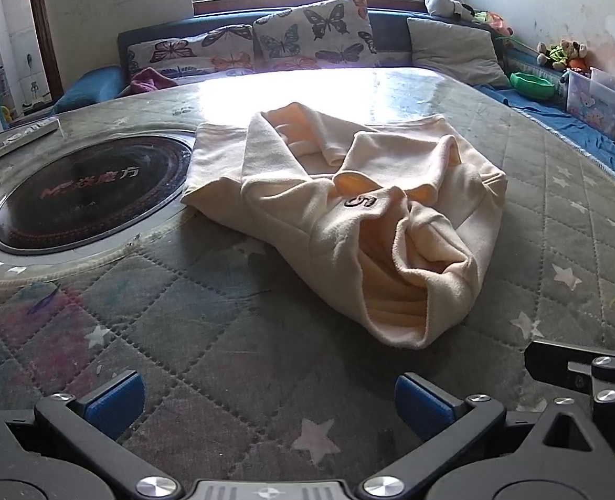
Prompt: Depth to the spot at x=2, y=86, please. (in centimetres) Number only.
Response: 251.5

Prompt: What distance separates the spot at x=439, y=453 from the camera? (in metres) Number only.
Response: 0.070

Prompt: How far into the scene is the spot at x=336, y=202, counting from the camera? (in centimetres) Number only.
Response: 23.0

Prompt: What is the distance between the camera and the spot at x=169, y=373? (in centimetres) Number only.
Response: 17.2

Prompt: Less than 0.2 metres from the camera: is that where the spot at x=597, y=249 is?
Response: no

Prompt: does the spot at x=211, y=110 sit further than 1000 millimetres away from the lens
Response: no

